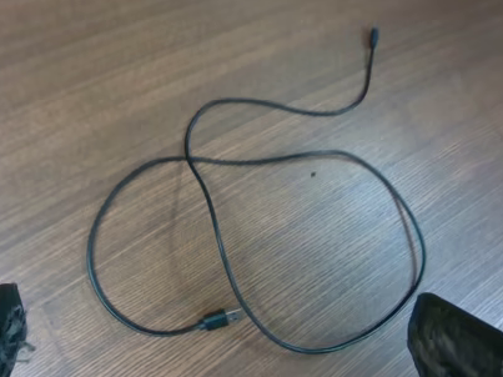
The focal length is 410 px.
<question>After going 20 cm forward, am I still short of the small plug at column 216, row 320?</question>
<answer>No</answer>
